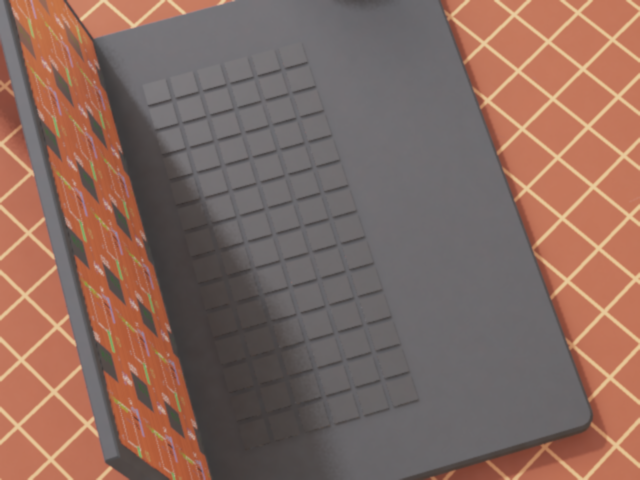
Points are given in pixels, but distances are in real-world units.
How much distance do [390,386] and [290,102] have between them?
0.208 meters

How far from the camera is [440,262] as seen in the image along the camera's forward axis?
3.450ft

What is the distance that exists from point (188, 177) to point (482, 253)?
0.198 meters

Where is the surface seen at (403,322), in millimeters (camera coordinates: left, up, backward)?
(-53, -52, -1037)

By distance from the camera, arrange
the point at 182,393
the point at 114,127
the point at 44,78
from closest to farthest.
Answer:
1. the point at 44,78
2. the point at 182,393
3. the point at 114,127

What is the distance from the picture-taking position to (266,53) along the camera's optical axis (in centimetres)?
111.2

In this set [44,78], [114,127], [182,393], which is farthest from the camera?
[114,127]

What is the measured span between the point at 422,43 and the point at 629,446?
0.303 metres

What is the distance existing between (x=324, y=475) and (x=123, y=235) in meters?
0.190

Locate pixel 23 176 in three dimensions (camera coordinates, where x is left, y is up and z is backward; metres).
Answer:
(0.198, 0.042, -1.097)

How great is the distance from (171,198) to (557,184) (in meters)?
0.253

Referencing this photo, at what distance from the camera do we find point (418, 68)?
1.105 m

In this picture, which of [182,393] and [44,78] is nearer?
[44,78]

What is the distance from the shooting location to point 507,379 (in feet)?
3.348

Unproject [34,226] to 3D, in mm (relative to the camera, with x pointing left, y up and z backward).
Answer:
(188, 9, -1083)

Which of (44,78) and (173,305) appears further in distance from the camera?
(173,305)

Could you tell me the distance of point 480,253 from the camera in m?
1.053

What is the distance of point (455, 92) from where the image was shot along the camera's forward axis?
1.098 metres

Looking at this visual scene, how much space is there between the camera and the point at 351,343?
103.1 cm

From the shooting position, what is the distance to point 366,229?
1.062 m

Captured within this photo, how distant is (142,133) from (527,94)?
0.851 feet

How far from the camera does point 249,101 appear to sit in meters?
1.099

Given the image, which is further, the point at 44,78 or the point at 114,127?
the point at 114,127
